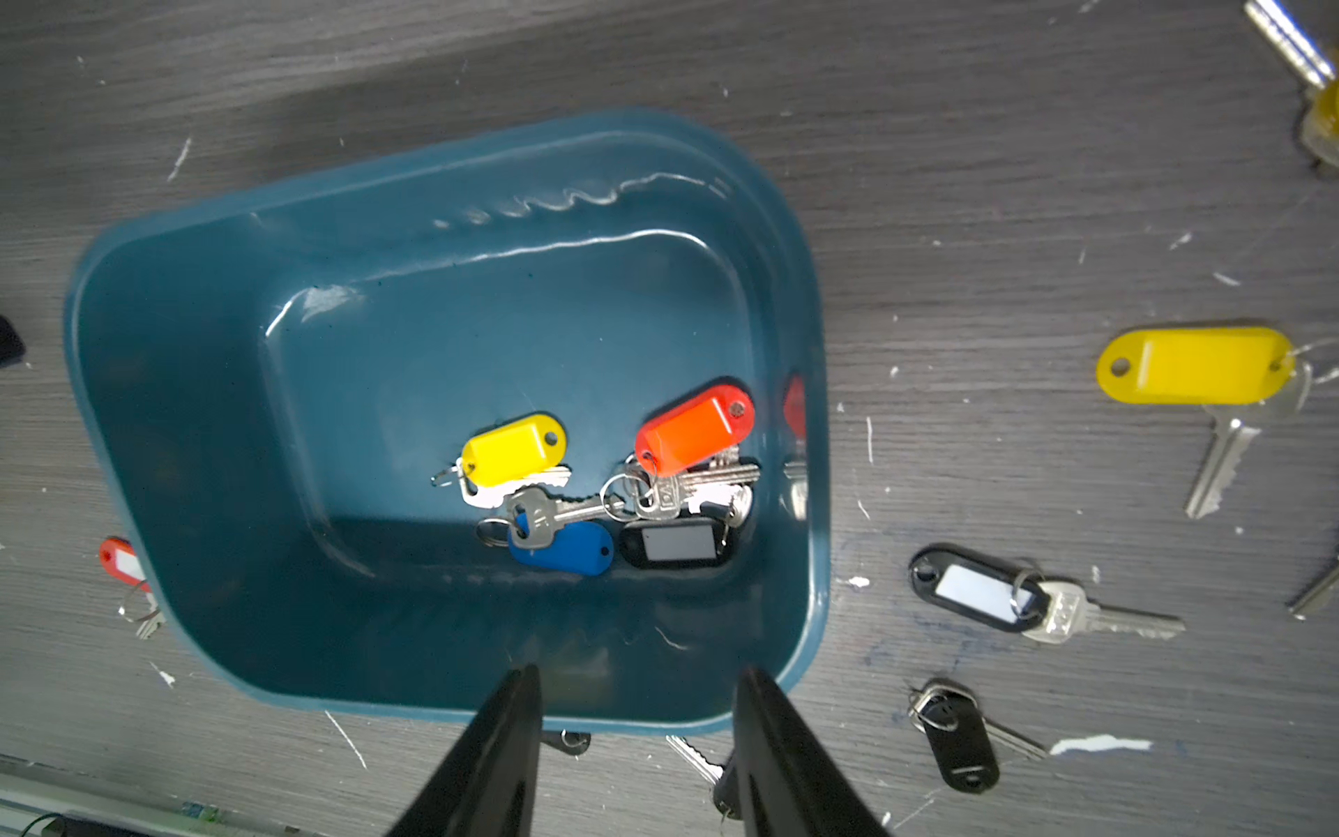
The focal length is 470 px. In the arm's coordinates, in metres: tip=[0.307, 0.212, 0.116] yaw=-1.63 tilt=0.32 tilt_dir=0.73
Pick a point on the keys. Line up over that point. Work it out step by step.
Keys: at (658, 496)
Where the gripper would land: (709, 497)
Offset right in the image ≈ -0.020 m
Offset up in the image ≈ -0.001 m
Image right, in the arm's axes = (cos(yaw), sin(yaw)) = (cos(-1.63), sin(-1.63)) = (-0.059, -0.998)
Image up, in the arm's axes = (-sin(yaw), cos(yaw)) = (0.998, -0.059)
Move = offset right × image right + offset up × image up = -0.020 × (-0.059, -0.998) + (-0.001) × (0.998, -0.059) = (0.000, 0.020) m
New position = tip + move = (0.307, 0.212) + (0.000, 0.020) = (0.307, 0.232) m
Length of the move = √(0.000² + 0.020²) = 0.02000 m
Lined up before the move (within 0.02 m)? 0.02000 ≥ 0.02, so no
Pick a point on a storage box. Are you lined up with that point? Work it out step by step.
Storage box: at (180, 436)
Where the gripper would land: (709, 497)
Offset right in the image ≈ -0.190 m
Offset up in the image ≈ 0.024 m
Image right, in the arm's axes = (cos(yaw), sin(yaw)) = (cos(-1.63), sin(-1.63)) = (-0.059, -0.998)
Image up, in the arm's axes = (-sin(yaw), cos(yaw)) = (0.998, -0.059)
Move = offset right × image right + offset up × image up = -0.190 × (-0.059, -0.998) + 0.024 × (0.998, -0.059) = (0.035, 0.188) m
New position = tip + move = (0.307, 0.212) + (0.035, 0.188) = (0.342, 0.400) m
Length of the move = √(0.035² + 0.188²) = 0.191 m
Lined up (within 0.02 m)? 0.191 ≥ 0.02, so no
